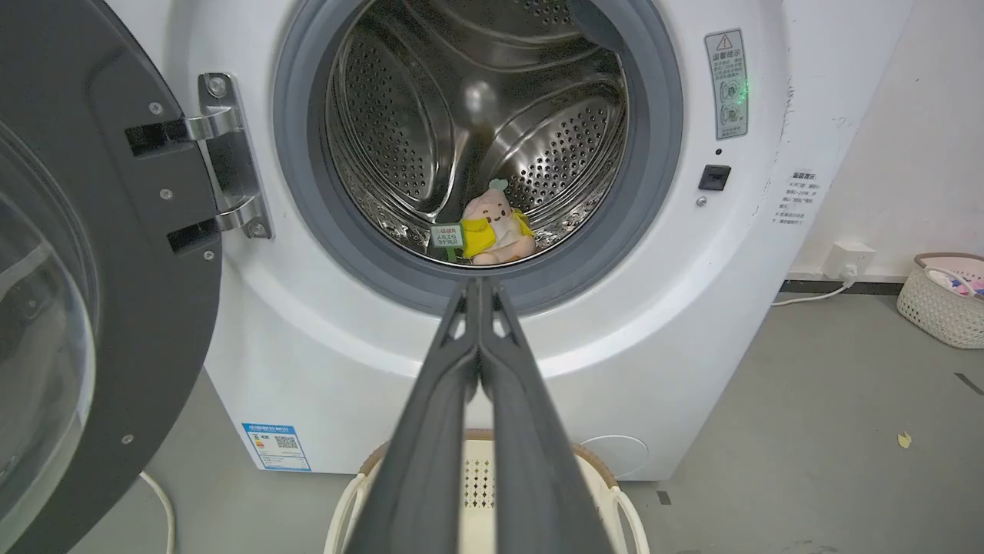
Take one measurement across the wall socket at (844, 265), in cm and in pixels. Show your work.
Actual span ~ 10.9 cm
Edges: (837, 280), (858, 242)
Span in the image = sqrt((858 - 837)**2 + (280 - 242)**2) = 43 px
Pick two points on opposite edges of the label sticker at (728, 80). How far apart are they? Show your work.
Actual span ~ 8.1 cm
Edges: (723, 31), (735, 136)
Span in the image = sqrt((735 - 723)**2 + (136 - 31)**2) = 106 px
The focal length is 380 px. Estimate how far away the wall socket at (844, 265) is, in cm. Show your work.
Distance = focal length * actual span / span in the image = 380 * 10.9 / 43 = 96.3 cm
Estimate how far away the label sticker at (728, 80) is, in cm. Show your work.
Distance = focal length * actual span / span in the image = 380 * 8.1 / 106 = 29.0 cm
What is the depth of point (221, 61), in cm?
28.3
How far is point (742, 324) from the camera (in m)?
0.385
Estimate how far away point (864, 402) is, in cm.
71.3
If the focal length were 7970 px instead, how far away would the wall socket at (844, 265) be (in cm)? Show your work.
Distance = focal length * actual span / span in the image = 7970 * 10.9 / 43 = 2020.3 cm
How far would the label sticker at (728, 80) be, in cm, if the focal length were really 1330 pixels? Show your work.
Distance = focal length * actual span / span in the image = 1330 * 8.1 / 106 = 101.6 cm
